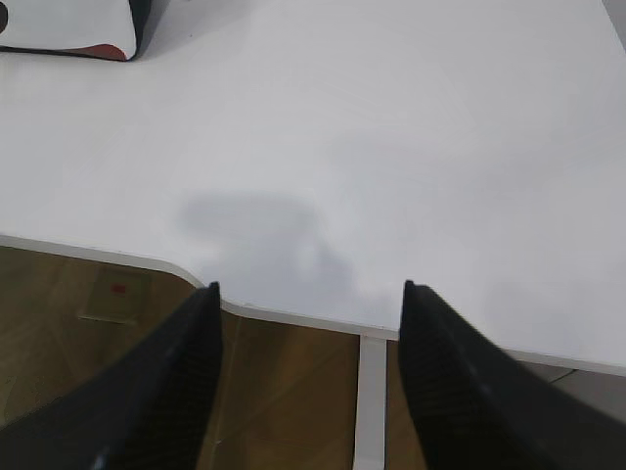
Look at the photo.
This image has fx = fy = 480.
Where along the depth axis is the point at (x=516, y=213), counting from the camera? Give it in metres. 0.432 metres.
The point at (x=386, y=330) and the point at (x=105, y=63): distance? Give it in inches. Around 13.5 inches.
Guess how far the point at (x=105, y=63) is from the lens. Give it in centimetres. Roughly 44.1 centimetres.
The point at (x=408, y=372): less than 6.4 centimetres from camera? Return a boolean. false
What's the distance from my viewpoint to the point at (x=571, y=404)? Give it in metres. 0.071 metres, roughly.
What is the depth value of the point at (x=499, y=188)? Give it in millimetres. The point at (x=499, y=188) sits about 444 millimetres away.
